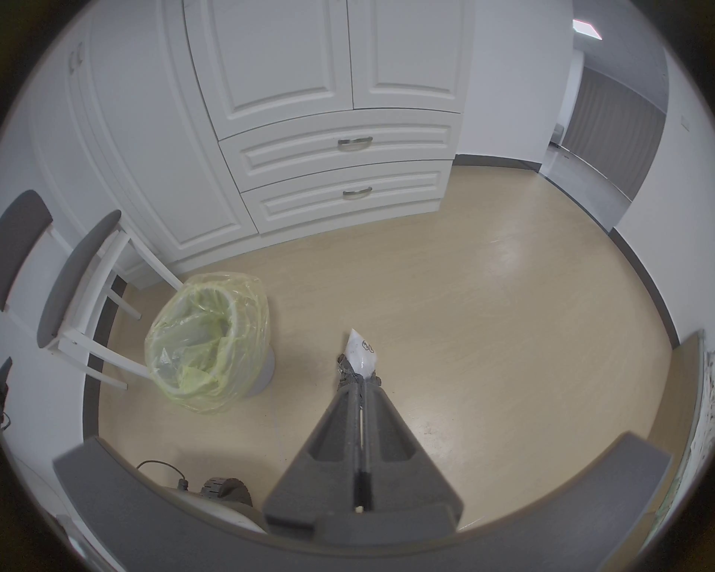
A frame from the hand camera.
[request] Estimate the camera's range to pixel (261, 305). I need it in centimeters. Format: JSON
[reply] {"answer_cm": 37.7}
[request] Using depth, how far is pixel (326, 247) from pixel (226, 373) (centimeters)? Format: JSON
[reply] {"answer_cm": 57.1}
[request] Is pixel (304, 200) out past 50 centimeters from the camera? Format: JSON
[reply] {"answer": true}
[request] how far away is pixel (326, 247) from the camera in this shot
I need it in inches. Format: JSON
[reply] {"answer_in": 29.2}
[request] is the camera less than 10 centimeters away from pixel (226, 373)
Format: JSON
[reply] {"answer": false}
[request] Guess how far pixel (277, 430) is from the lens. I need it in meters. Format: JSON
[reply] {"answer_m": 0.388}
